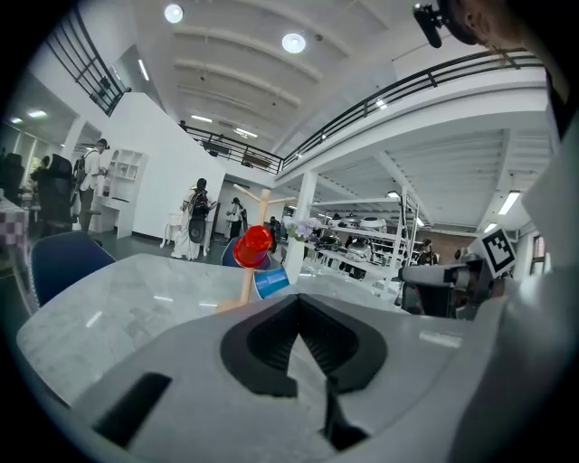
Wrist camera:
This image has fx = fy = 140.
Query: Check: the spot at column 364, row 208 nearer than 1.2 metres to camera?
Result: Nope.
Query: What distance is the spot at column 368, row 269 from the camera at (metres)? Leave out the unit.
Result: 1.45
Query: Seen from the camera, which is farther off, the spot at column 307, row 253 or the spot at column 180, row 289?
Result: spot at column 307, row 253
